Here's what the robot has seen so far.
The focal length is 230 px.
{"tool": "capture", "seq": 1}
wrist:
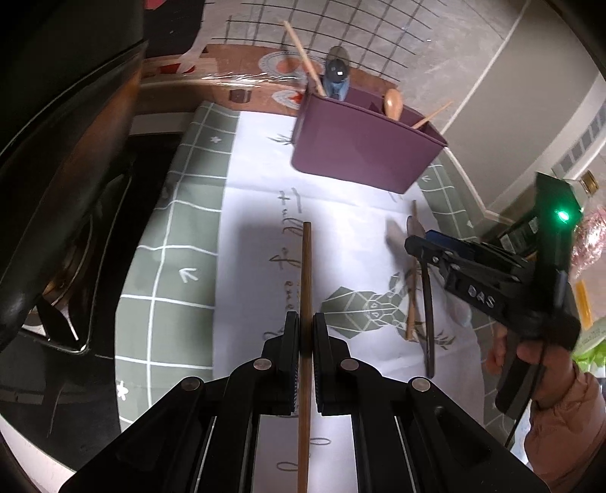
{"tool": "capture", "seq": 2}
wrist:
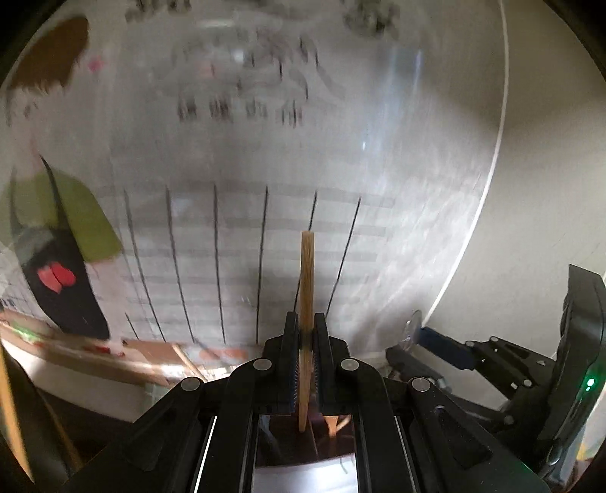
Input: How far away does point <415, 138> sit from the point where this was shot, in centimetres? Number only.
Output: 17.6
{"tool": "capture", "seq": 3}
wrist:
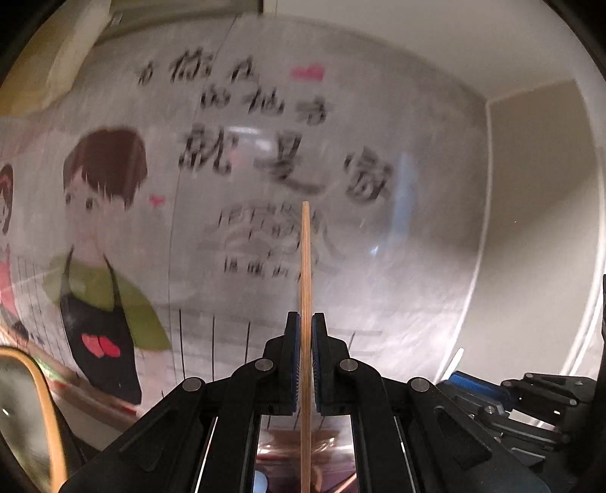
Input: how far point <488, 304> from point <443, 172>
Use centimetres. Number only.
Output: 19.0
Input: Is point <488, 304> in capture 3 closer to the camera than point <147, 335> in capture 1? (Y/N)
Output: N
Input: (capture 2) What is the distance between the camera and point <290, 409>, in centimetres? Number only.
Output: 6.5
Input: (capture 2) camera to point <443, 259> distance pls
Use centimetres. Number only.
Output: 27.1
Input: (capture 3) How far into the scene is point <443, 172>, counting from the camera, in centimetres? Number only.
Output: 24.4
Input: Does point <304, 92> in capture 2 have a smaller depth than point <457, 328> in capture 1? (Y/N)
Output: Y
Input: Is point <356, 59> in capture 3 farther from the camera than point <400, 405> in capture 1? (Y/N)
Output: Y
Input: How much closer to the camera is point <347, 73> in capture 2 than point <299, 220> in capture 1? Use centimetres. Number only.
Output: 10.1
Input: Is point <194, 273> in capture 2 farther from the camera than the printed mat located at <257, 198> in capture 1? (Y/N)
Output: N
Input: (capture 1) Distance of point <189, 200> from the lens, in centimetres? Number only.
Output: 19.8
